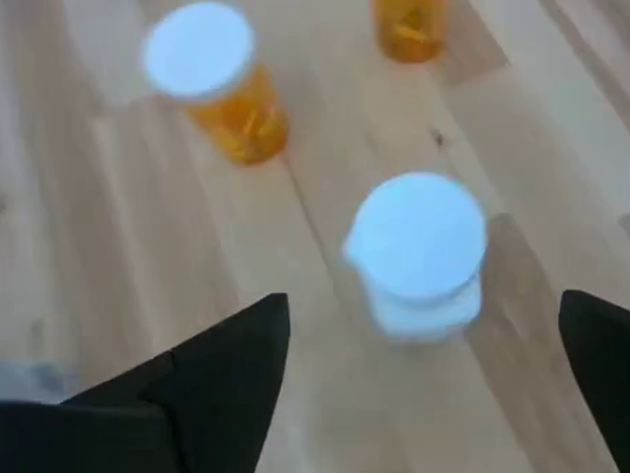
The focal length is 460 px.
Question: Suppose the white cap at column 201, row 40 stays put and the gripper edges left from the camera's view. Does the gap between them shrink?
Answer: yes

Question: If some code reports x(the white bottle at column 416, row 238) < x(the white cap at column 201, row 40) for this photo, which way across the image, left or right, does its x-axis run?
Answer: left

